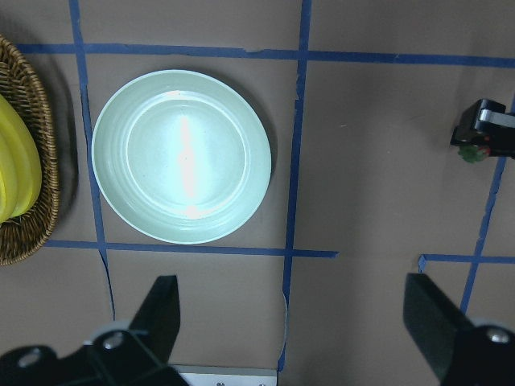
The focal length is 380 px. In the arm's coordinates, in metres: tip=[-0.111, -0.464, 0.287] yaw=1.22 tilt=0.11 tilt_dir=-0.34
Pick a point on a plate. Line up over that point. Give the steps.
Plate: at (181, 148)
Going straight down, the gripper lands at: (278, 147)
Offset right in the image: about -0.110 m
Offset up in the image: about 0.002 m
Image right, in the arm's axes = (cos(yaw), sin(yaw)) = (cos(1.22), sin(1.22)) = (0.344, 0.939)
Image up, in the arm's axes = (-sin(yaw), cos(yaw)) = (-0.939, 0.344)
Move = offset right * image right + offset up * image up = -0.110 * (0.344, 0.939) + 0.002 * (-0.939, 0.344) = (-0.040, -0.103) m
Target = tip + move = (-0.111, -0.464) + (-0.040, -0.103) = (-0.151, -0.567) m
Distance to move = sqrt((-0.040)^2 + (-0.103)^2) = 0.110 m
Lined up before the move (within 0.02 m)? 0.110 >= 0.02, so no
